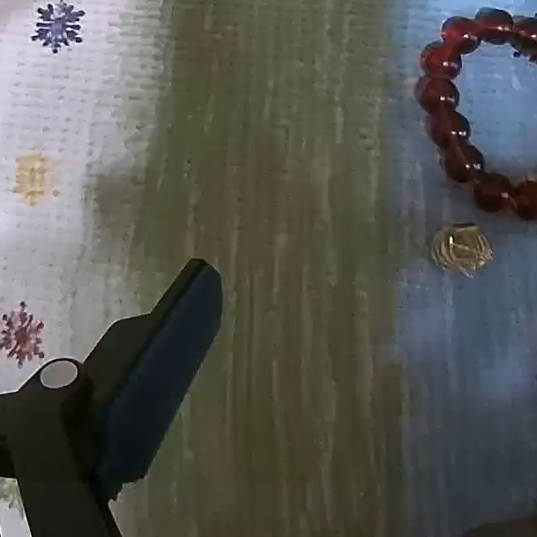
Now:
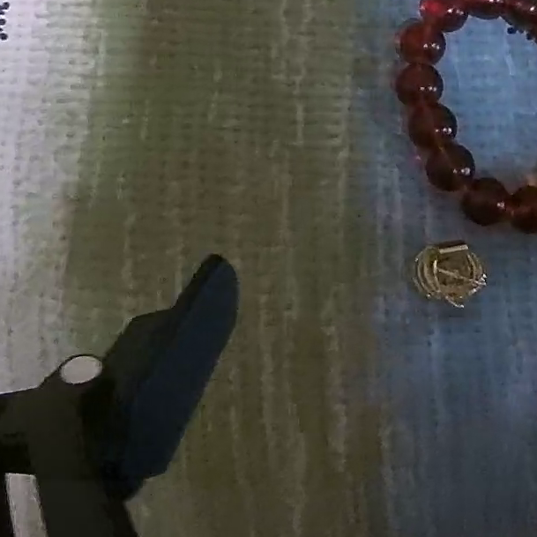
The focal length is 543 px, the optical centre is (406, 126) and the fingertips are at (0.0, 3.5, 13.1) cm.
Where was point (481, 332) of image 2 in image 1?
[487, 301]
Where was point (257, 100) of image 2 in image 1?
[303, 104]
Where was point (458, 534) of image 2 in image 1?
[464, 486]
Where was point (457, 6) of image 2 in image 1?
[471, 33]
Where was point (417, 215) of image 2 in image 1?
[436, 203]
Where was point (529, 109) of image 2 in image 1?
[531, 119]
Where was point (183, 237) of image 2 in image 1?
[240, 214]
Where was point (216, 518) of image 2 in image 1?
[251, 466]
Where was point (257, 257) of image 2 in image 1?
[302, 232]
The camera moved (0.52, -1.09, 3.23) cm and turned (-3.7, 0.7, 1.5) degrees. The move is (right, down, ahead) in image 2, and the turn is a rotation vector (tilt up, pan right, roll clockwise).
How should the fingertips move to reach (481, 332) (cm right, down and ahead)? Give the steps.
In image 1: (487, 301)
Lens distortion: large, but it mostly cancels out here
With the camera's turn undone = (487, 301) rotated by (3.7, -0.7, -1.5) degrees = (483, 261)
Shift in y = 261 - 332 = -71 px
Pixels from centre = 261 - 126 = 135 px
Depth = (focal length · move down - pixels from centre · move ahead) / shift = (543 · (-1.09) - 135 · 3.23) / (-71) = (-591.87 - 436.05) / (-71) = -1027.92 / (-71) = 14.5 cm
Right of the camera ≈ 2.1 cm
Down from the camera ≈ 5.8 cm
From the fingertips = (right, down, depth) - fingertips = (2.1, 5.8, 14.5) - (0.0, 3.5, 13.1) = (2.1, 2.3, 1.4) cm
Between the fingers? no
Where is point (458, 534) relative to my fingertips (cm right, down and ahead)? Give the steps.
In image 1: (464, 486)
Lens distortion: too large to triangulate
Depth by eye ≈ 12.0 cm
Right of the camera ≈ 1.4 cm
Down from the camera ≈ 11.4 cm
From the fingertips = (right, down, depth) - fingertips = (1.4, 11.4, 12.0) - (0.0, 3.5, 13.1) = (1.4, 7.9, -1.1) cm
Between the fingers? no
